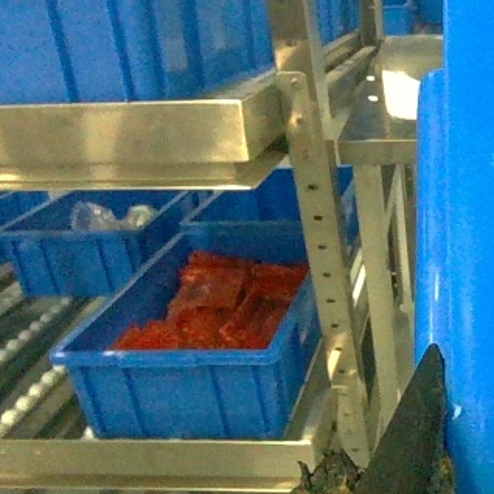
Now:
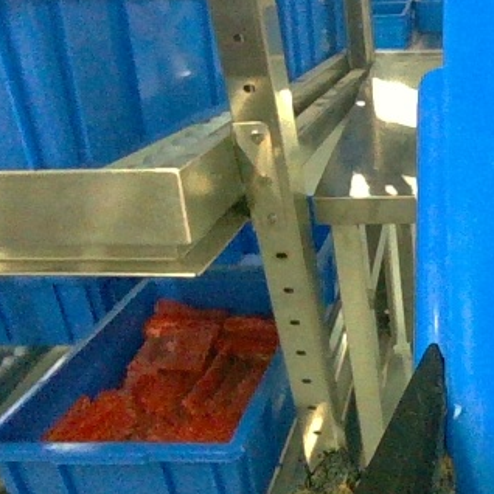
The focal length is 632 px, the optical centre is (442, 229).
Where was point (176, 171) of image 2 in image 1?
[238, 102]
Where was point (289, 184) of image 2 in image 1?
[321, 126]
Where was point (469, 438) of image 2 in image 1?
on the gripper
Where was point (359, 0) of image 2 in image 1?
out of view
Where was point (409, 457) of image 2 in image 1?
on the gripper
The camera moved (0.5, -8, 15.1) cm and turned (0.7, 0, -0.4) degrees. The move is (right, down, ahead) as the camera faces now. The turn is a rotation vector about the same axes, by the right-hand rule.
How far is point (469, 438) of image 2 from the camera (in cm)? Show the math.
Match in image 1: it moves with the camera, so can't triangulate
Depth ~ 8.0 cm
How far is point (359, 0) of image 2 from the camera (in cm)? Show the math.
Match in image 1: out of view, so can't triangulate
Depth ~ 116.2 cm
